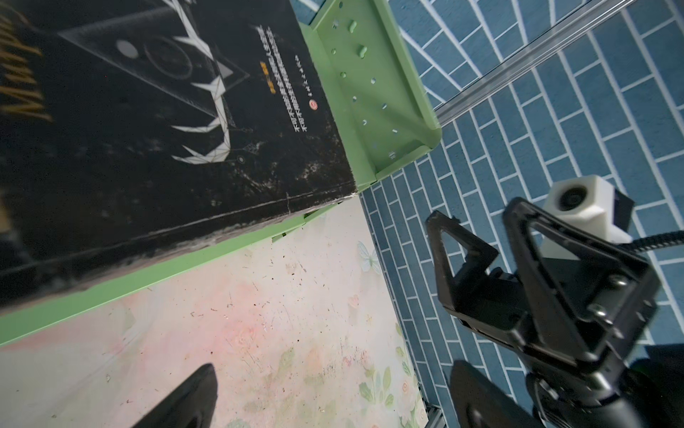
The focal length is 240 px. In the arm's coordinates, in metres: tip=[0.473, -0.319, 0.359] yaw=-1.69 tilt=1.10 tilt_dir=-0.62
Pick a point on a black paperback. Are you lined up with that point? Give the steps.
Black paperback: at (148, 111)
Spot straight below the gripper: (160, 354)
Gap right in the image ~ -0.080 m
Gap up in the image ~ 0.082 m
Image right, in the arm's axes = (cos(yaw), sin(yaw)) = (cos(-1.69), sin(-1.69)) = (-0.119, -0.993)
Image up, in the arm's axes = (-sin(yaw), cos(yaw)) = (0.993, -0.119)
Move = gap right * image right + gap up * image up = -0.080 * (-0.119, -0.993) + 0.082 * (0.993, -0.119) = (0.091, 0.070) m
New position = tip + move = (0.473, -0.319) + (0.091, 0.070) = (0.564, -0.249) m
Distance to move = sqrt(0.091**2 + 0.070**2) = 0.115 m
Lined up (within 0.02 m)? 0.115 >= 0.02, so no
